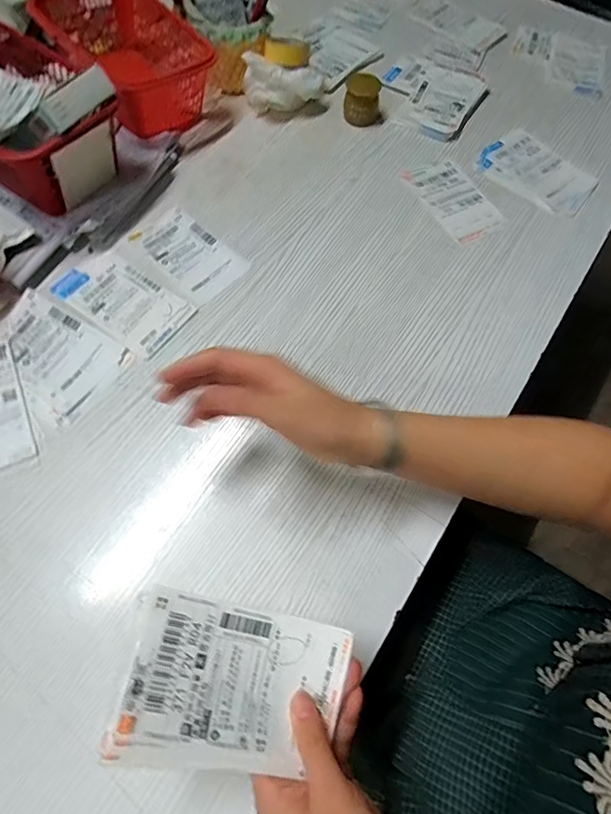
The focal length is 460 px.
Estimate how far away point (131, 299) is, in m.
0.49
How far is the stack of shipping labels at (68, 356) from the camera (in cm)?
45.4
